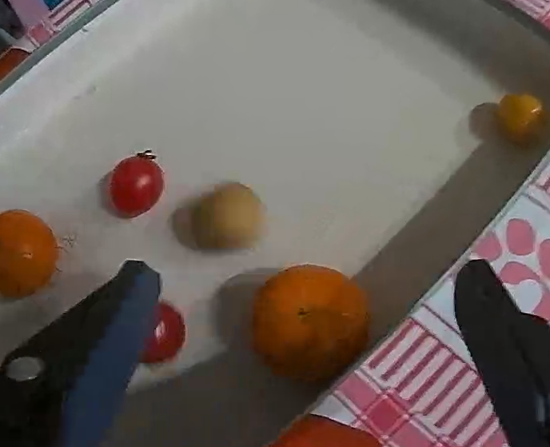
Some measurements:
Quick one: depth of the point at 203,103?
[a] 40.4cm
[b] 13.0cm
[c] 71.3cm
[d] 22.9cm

[d]

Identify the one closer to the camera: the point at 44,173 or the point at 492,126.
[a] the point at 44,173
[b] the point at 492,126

[b]

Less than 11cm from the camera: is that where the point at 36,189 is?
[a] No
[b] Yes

[a]

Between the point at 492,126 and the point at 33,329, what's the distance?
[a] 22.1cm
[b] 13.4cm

[a]

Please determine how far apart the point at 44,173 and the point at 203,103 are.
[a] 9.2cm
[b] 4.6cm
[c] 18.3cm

[a]

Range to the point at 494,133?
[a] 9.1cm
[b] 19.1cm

[b]

